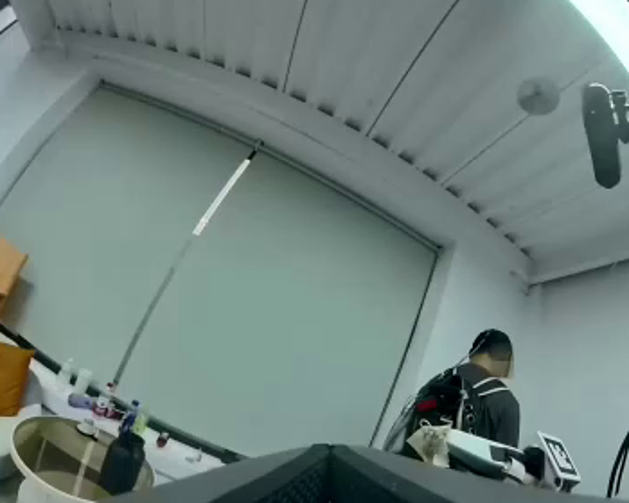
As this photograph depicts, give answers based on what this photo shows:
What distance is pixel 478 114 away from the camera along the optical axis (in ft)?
5.230

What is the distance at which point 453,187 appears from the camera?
7.122 feet

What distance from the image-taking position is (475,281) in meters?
2.068

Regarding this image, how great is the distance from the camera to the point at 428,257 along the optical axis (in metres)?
2.277

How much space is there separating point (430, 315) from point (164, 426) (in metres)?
2.033

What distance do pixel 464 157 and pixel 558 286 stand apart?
153.8 centimetres

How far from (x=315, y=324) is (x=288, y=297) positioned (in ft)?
0.867

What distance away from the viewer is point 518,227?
212.8cm

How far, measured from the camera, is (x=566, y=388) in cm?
141.9

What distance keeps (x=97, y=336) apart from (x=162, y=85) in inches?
80.19

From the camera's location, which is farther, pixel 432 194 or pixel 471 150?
pixel 432 194

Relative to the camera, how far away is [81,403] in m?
1.097

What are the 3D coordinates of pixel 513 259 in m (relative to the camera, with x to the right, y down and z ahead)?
(1.854, -0.003, 2.218)

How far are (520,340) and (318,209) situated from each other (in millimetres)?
2141

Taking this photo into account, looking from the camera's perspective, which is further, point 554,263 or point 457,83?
point 554,263

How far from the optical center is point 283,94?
2106mm

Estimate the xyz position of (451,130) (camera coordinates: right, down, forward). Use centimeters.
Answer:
(94.4, -89.3, 178.7)

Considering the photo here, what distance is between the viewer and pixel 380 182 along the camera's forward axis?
209.9cm

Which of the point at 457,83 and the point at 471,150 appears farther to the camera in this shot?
the point at 471,150

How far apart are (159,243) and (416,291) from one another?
1970mm

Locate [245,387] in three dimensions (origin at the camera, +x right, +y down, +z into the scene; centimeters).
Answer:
(-45.2, 84.3, 153.9)
